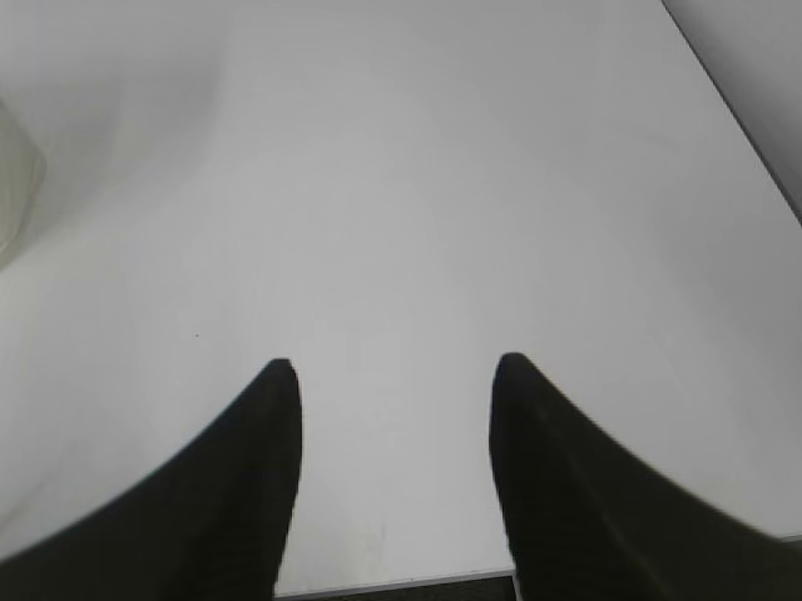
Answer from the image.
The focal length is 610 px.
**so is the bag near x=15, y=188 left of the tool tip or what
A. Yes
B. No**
A. Yes

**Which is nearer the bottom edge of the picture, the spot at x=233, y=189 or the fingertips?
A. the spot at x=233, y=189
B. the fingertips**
B. the fingertips

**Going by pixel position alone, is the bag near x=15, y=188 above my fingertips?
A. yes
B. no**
A. yes

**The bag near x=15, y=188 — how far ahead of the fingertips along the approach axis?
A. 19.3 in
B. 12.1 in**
B. 12.1 in

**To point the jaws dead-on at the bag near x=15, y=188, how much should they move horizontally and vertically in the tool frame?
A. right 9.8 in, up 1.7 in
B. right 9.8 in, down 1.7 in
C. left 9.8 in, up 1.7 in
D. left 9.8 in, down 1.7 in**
D. left 9.8 in, down 1.7 in

